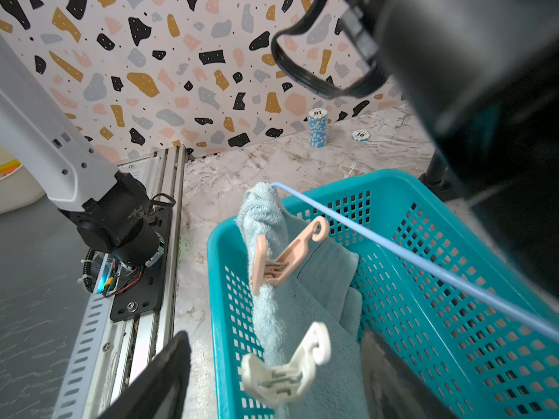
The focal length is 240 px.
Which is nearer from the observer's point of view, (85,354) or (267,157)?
(85,354)

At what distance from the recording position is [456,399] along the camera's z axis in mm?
236

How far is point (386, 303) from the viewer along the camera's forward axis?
0.992 ft

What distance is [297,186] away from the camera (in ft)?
1.519

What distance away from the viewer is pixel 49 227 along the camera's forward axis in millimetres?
474

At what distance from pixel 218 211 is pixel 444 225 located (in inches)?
13.85

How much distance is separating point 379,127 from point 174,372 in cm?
59.2

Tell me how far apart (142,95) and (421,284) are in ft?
2.058

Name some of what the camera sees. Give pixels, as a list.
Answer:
- white clothespin [286, 369]
- peach clothespin [283, 254]
- pale blue towel [268, 217]

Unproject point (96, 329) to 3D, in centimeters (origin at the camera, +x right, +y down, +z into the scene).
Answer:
(-26.0, 15.9, 32.9)

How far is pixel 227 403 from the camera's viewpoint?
0.173 m

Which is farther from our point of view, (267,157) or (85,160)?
(267,157)

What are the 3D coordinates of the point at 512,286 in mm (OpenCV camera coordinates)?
(194, 60, 199)

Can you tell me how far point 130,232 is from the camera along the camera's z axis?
34.1 cm

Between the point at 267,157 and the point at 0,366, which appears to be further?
the point at 267,157

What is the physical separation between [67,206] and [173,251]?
0.548ft

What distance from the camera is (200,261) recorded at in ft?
1.254

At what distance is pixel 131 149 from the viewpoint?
23.40 inches
